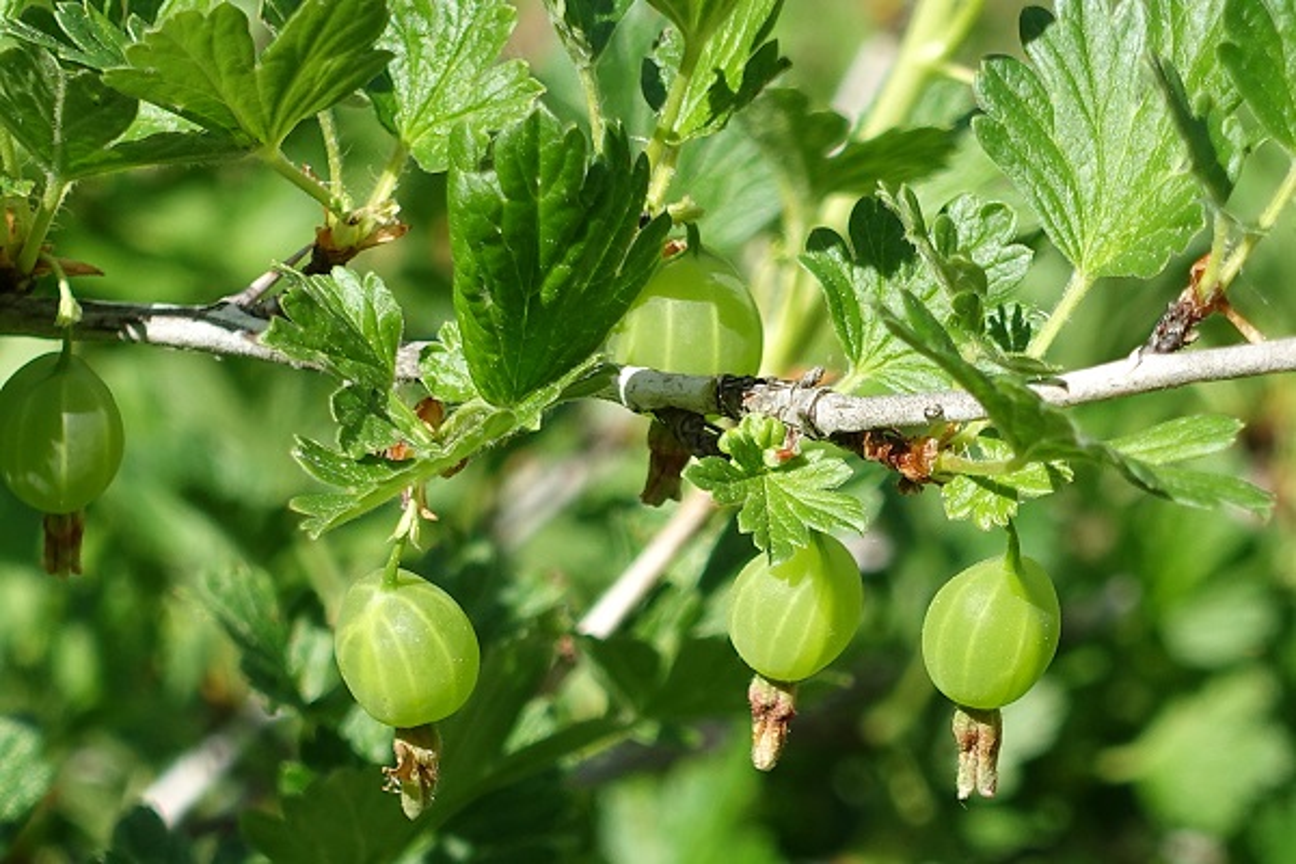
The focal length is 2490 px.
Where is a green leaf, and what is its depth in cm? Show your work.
Pixel: (543, 249)
Endpoints: (517, 402), (560, 124)
Span in pixels = sqrt((560 - 517)^2 + (402 - 124)^2) = 281 px
Actual span: about 2.3 cm
Distance = focal length * actual span / span in pixels = 2490 * 2.3 / 281 = 20.4 cm
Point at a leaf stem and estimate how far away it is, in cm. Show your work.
Pixel: (668, 130)
Endpoints: (651, 212), (690, 42)
Span in pixels = sqrt((690 - 651)^2 + (212 - 42)^2) = 174 px
Actual span: about 1.6 cm
Distance = focal length * actual span / span in pixels = 2490 * 1.6 / 174 = 22.9 cm
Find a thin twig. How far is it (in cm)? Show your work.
Pixel: (646, 567)
Endpoints: (588, 633), (709, 495)
Span in pixels = sqrt((709 - 588)^2 + (633 - 495)^2) = 184 px
Actual span: about 2.2 cm
Distance = focal length * actual span / span in pixels = 2490 * 2.2 / 184 = 29.8 cm
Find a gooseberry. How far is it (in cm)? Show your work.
Pixel: (992, 631)
Endpoints: (953, 700), (1031, 560)
Span in pixels = sqrt((1031 - 953)^2 + (700 - 560)^2) = 160 px
Actual span: about 1.4 cm
Distance = focal length * actual span / span in pixels = 2490 * 1.4 / 160 = 21.8 cm
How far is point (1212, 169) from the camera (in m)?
0.204
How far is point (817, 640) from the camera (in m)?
0.210
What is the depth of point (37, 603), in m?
0.373
